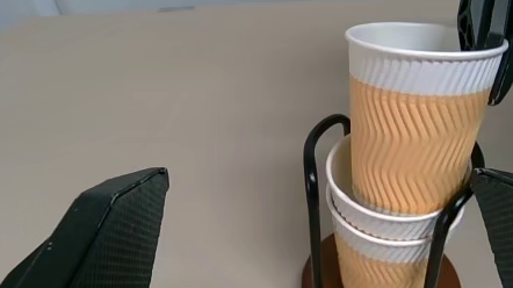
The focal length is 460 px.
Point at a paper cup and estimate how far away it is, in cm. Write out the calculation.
Position in the image: (419, 91)
Opposite edges: (350, 116), (480, 121)
Span in pixels = √((480 - 350)² + (121 - 116)²) = 130 px
True span ≈ 5.7 cm
Depth = focal length · true span / span in pixels = 460 · 5.7 / 130 = 20.2 cm
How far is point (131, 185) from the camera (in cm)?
8.5
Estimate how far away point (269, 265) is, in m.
0.336
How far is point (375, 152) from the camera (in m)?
0.215
